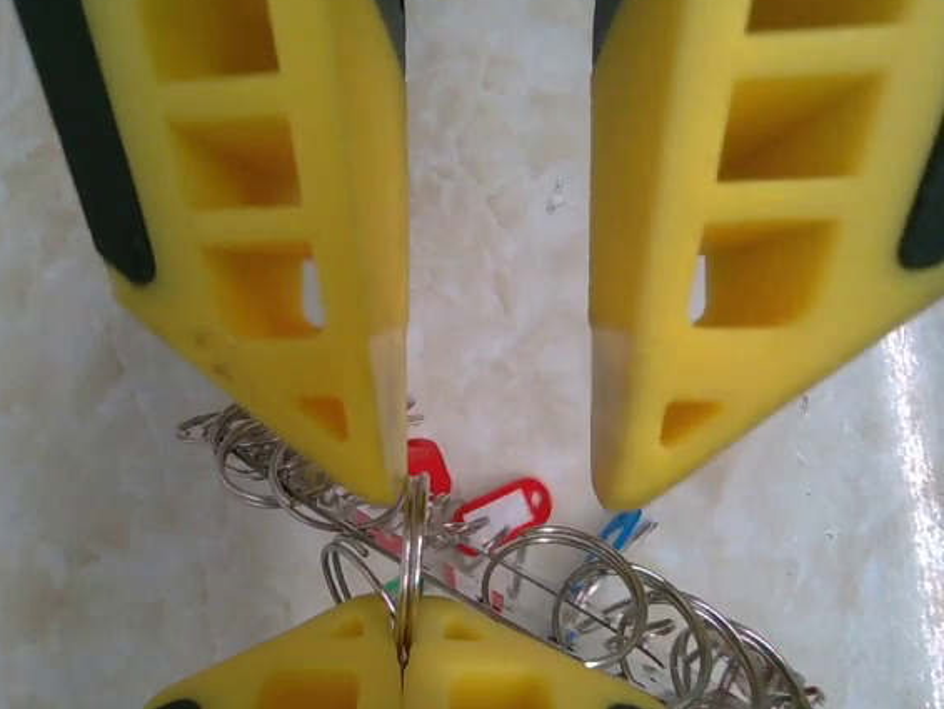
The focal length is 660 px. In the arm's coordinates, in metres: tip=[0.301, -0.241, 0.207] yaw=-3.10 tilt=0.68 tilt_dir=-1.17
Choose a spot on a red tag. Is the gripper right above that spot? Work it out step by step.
Red tag: pixel (519, 506)
Where the gripper would land: (528, 552)
Error right in the image ≈ -0.003 m
Error up in the image ≈ 0.019 m
Image right, in the arm's axes = (cos(yaw), sin(yaw)) = (cos(-3.10), sin(-3.10)) = (-0.999, -0.042)
Image up, in the arm's axes = (-sin(yaw), cos(yaw)) = (0.042, -0.999)
Move = error right × image right + error up × image up = -0.003 × (-0.999, -0.042) + 0.019 × (0.042, -0.999) = (0.004, -0.019) m
New position = tip + move = (0.301, -0.241) + (0.004, -0.019) = (0.305, -0.260) m
Distance to move = √(0.004² + (-0.019)²) = 0.019 m
Lined up (within 0.02 m)? 0.019 < 0.02, so yes
